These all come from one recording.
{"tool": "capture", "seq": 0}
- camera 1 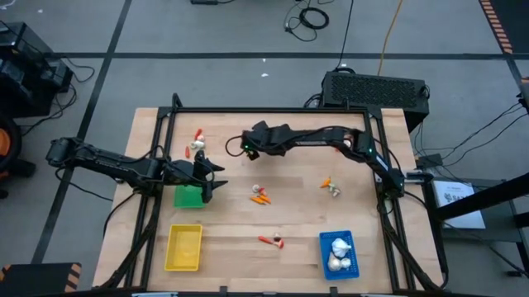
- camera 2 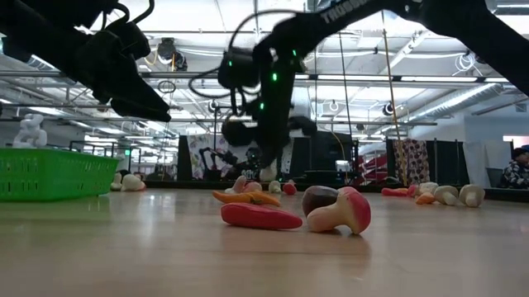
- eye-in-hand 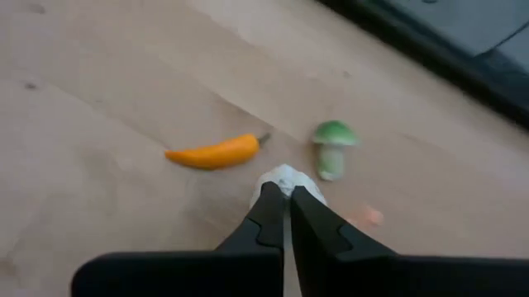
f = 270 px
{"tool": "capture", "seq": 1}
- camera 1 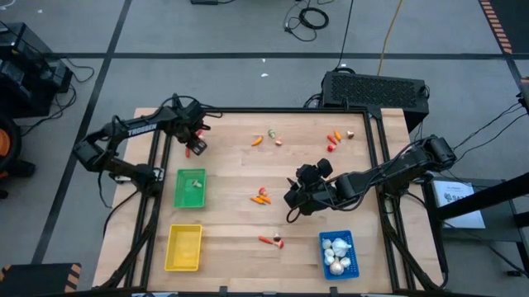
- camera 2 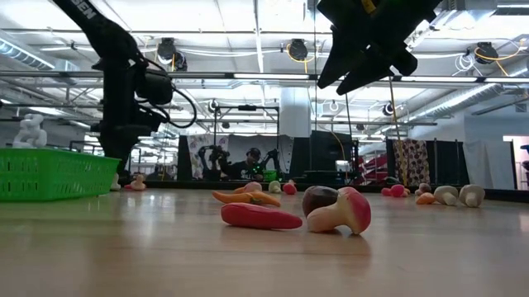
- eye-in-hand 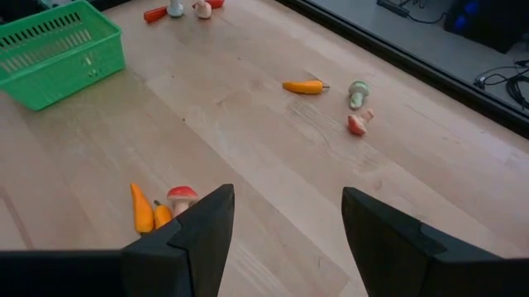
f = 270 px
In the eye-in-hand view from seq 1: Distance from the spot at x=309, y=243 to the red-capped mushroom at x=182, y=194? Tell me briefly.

Best guess: 13.0 cm.

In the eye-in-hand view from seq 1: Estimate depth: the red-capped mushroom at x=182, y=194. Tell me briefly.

25.5 cm, roughly.

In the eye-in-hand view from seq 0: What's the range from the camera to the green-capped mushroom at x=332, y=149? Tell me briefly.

Somewhere near 16.3 cm.

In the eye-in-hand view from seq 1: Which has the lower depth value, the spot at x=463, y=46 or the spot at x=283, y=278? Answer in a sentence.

The spot at x=283, y=278 is nearer.

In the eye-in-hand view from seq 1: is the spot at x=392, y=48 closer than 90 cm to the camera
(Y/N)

Y

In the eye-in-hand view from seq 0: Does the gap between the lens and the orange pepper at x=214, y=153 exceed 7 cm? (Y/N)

Y

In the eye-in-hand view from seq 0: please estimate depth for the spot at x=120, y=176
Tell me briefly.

Somewhere near 15.1 cm.

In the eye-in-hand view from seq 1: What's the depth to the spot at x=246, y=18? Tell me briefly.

47.1 cm, roughly.

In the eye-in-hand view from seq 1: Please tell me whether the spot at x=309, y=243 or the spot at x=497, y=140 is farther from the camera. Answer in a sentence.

It's the spot at x=497, y=140.

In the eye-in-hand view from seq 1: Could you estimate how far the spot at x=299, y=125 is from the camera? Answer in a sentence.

It's about 34.0 cm away.

